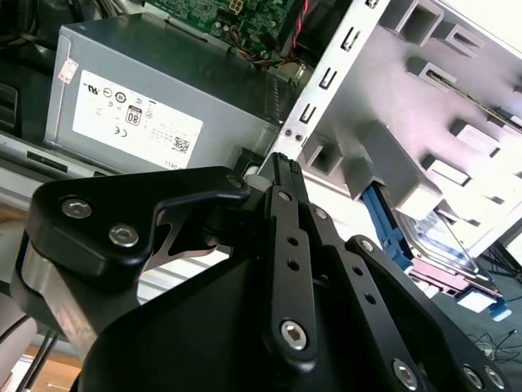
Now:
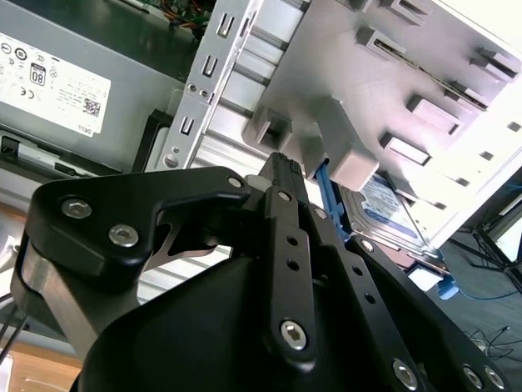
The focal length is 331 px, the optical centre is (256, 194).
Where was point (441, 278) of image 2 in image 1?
[494, 300]
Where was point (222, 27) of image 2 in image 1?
[324, 80]
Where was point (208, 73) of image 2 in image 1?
[305, 120]
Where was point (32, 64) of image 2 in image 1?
[129, 106]
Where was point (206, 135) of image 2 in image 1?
hidden
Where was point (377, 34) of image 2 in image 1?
[430, 65]
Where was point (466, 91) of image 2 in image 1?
[512, 118]
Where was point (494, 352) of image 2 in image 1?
[500, 355]
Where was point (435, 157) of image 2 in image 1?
[475, 178]
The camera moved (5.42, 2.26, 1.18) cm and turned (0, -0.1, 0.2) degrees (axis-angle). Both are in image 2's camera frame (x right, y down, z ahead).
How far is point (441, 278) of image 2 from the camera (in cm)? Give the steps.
In image 1: (494, 300)
Lens distortion: small
Without the rotation = (494, 300) rotated by (0, 0.1, -0.2) degrees = (495, 299)
Shift in x = 495 - 441 = 54 px
Pixels from centre = 495 - 256 = 239 px
Depth = (focal length * move right - pixels from centre * move ahead) / shift = (331 * 5.42 - 239 * 1.18) / 54 = (1794.02 - 282.02) / 54 = 1512 / 54 = 28.0 cm
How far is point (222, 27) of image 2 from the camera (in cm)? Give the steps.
In image 1: (324, 80)
Lens distortion: small
Without the rotation = (324, 80) rotated by (0, 0.1, -0.2) degrees = (324, 80)
Shift in x = 324 - 222 = 102 px
Pixels from centre = 324 - 256 = 68 px
Depth = (focal length * move right - pixels from centre * move ahead) / shift = (331 * 5.42 - 68 * 1.18) / 102 = (1794.02 - 80.24) / 102 = 1713.78 / 102 = 16.8 cm
